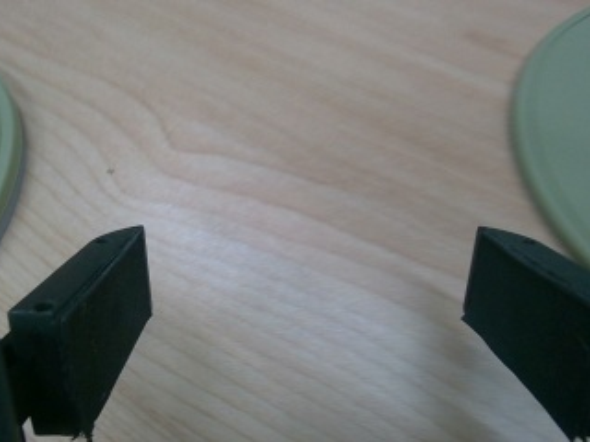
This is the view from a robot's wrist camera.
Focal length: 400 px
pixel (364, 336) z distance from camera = 12 centimeters
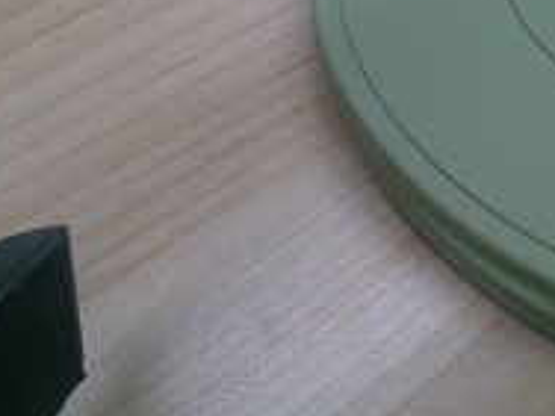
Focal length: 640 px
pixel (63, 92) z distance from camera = 14 centimeters
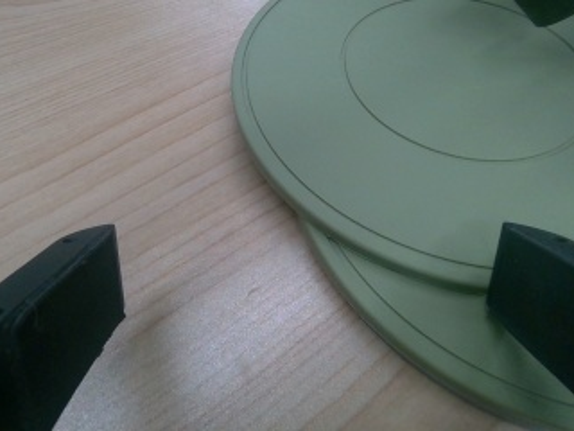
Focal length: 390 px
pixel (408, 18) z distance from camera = 16 centimeters
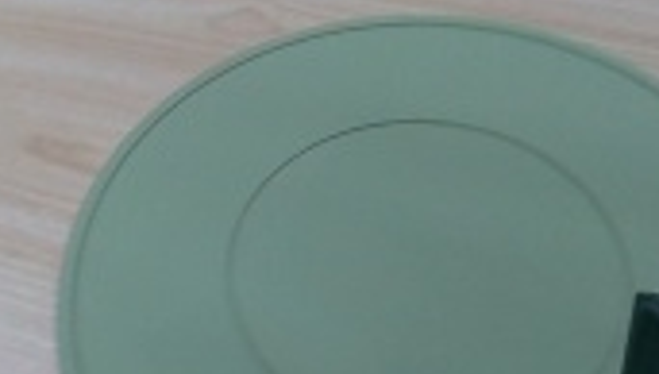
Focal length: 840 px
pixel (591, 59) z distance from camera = 22 centimeters
